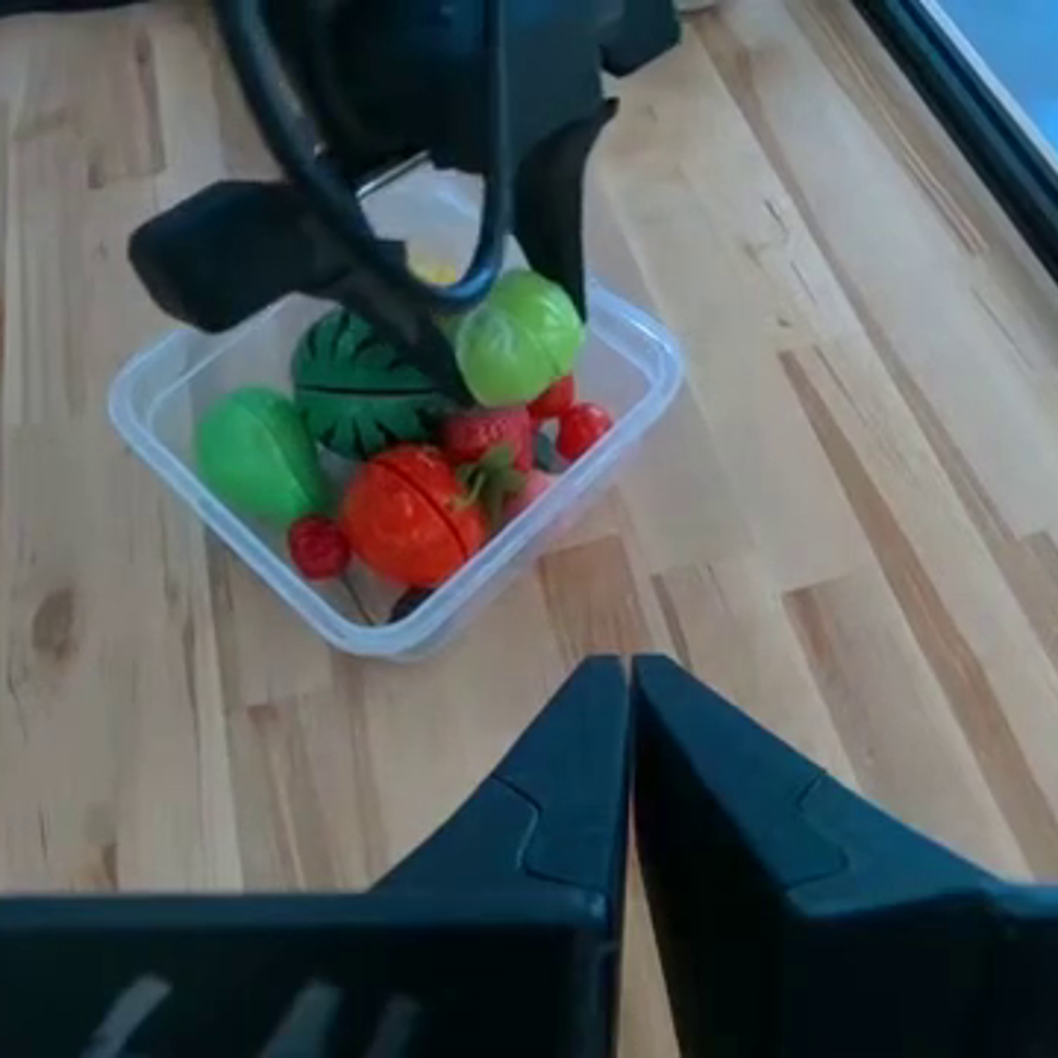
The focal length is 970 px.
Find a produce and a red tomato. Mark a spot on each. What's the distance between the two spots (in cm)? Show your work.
Produce: pixel (254, 451), depth ≈ 37.6 cm
Red tomato: pixel (589, 421), depth ≈ 38.5 cm
Difference in the image plane ≈ 13.1 cm
Depth difference = 38.5 − 37.6 = 0.9 cm
Distance = √(difference in the image plane² + depth difference²) = √(13.1² + 0.9²) = 13.1 cm
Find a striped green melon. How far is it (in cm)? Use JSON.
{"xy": [371, 407], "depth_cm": 36.6}
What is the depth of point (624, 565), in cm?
39.2
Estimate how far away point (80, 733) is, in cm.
36.9
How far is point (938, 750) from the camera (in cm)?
35.2
